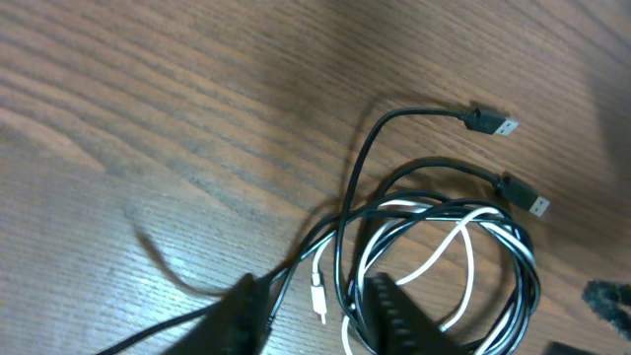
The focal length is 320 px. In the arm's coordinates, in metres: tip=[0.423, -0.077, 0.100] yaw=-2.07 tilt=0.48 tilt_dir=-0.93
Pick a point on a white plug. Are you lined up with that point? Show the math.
White plug: pixel (318, 297)
Going straight down, the gripper lands at: (279, 227)
Gap right in the picture ≈ 0.025 m
Gap up in the picture ≈ -0.047 m
Picture right, in the arm's axes = (cos(yaw), sin(yaw)) = (cos(-2.07), sin(-2.07)) = (-0.479, -0.878)
Picture up, in the arm's axes = (-sin(yaw), cos(yaw)) = (0.878, -0.479)
Move = gap right × picture right + gap up × picture up = 0.025 × (-0.479, -0.878) + (-0.047) × (0.878, -0.479) = (-0.053, 0.001) m
New position = tip + move = (0.423, -0.077) + (-0.053, 0.001) = (0.370, -0.076) m
Length of the move = √((-0.053)² + 0.001²) = 0.053 m
Lined up (within 0.02 m)? 0.053 ≥ 0.02, so no
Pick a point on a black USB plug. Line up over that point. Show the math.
Black USB plug: pixel (485, 121)
Going straight down, the gripper lands at: (279, 227)
Gap right in the picture ≈ 0.141 m
Gap up in the picture ≈ 0.070 m
Picture right, in the arm's axes = (cos(yaw), sin(yaw)) = (cos(-2.07), sin(-2.07)) = (-0.479, -0.878)
Picture up, in the arm's axes = (-sin(yaw), cos(yaw)) = (0.878, -0.479)
Move = gap right × picture right + gap up × picture up = 0.141 × (-0.479, -0.878) + 0.070 × (0.878, -0.479) = (-0.006, -0.157) m
New position = tip + move = (0.423, -0.077) + (-0.006, -0.157) = (0.417, -0.234) m
Length of the move = √((-0.006)² + (-0.157)²) = 0.157 m
Lined up before moving (within 0.02 m)? 0.157 ≥ 0.02, so no
